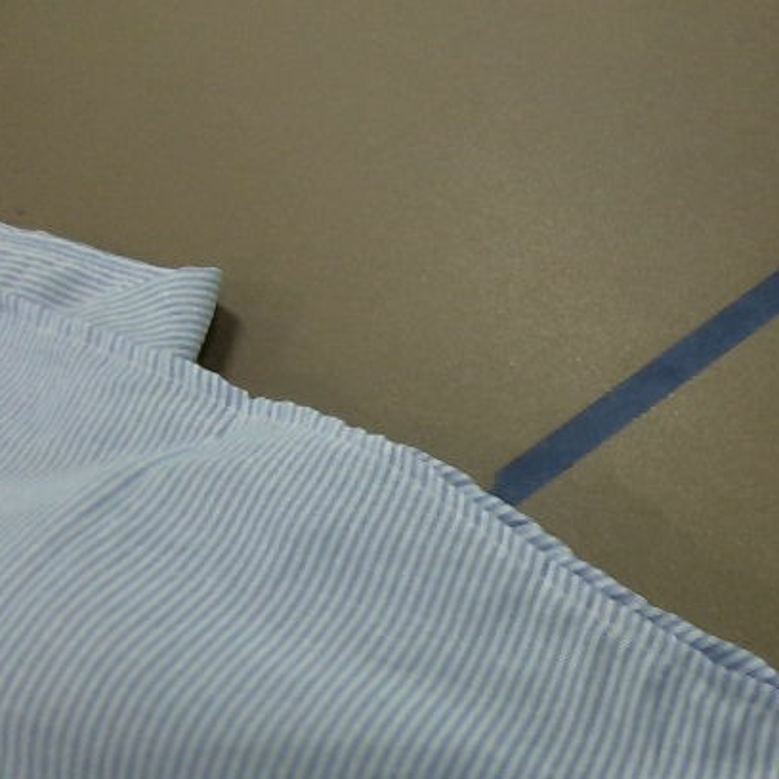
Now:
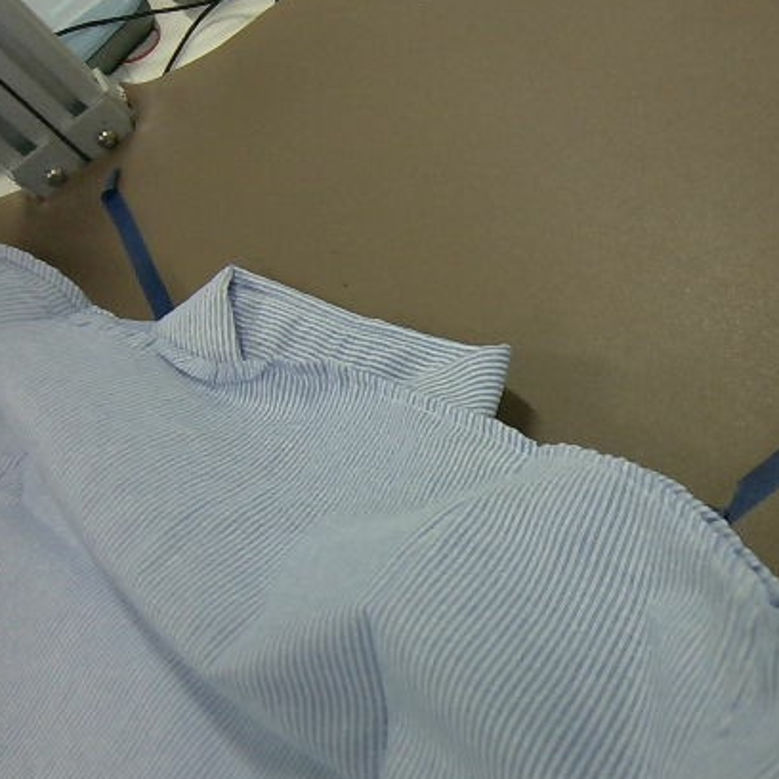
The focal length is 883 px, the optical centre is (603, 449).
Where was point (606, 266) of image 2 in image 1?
[358, 198]
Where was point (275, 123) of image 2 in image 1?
out of view
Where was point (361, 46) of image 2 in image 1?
out of view
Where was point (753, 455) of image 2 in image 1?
[519, 438]
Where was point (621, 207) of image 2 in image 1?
[386, 129]
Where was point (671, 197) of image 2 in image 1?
[449, 121]
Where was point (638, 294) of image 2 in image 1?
[394, 233]
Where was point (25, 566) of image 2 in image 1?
out of view
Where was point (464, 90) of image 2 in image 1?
out of view
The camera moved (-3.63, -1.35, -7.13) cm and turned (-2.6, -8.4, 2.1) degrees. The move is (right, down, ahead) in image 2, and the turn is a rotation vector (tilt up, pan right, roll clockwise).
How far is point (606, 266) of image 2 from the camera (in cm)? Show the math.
In image 1: (358, 198)
Lens distortion: small
With the camera's turn undone = (358, 198) rotated by (2.6, 8.4, -2.1) degrees = (481, 169)
Disparity in x = 481 - 606 = -125 px
Pixels from centre = 481 - 603 = -122 px
Depth = (focal length * move right - pixels from centre * move ahead) / disparity = (883 * (-3.63) - (-122) * (-7.13)) / (-125) = (-3205.29 - 869.86) / (-125) = -4075.15 / (-125) = 32.6 cm
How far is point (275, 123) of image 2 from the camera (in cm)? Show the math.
In image 1: out of view, so can't triangulate
Depth by eye: about 43.3 cm
